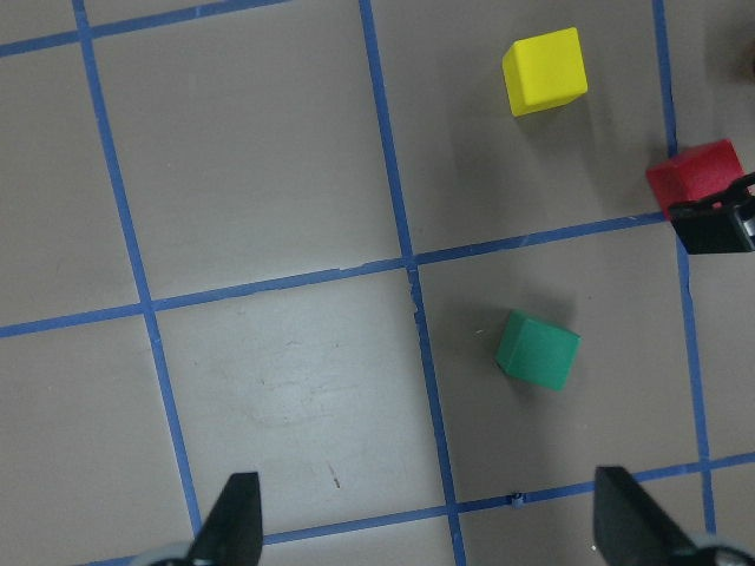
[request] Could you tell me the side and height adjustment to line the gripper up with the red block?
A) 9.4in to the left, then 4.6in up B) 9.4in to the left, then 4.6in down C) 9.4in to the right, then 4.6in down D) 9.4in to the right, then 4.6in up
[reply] D
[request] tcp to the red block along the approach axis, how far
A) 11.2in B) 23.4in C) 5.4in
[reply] A
